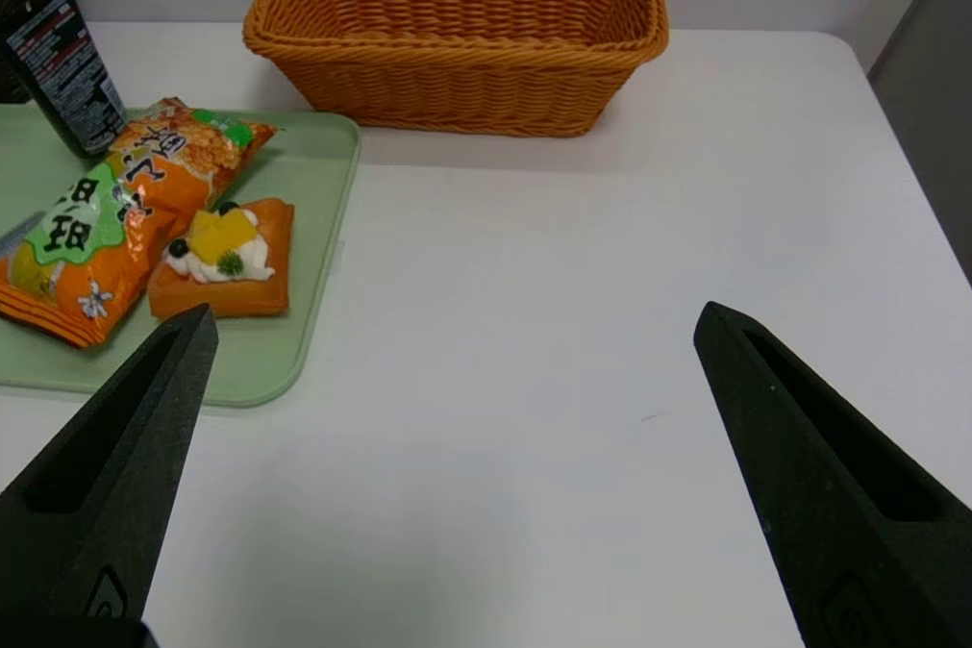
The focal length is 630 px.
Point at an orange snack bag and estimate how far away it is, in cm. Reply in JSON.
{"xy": [68, 285], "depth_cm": 36.8}
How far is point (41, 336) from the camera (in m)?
0.398
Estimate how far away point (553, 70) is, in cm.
41.0
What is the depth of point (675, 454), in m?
0.329
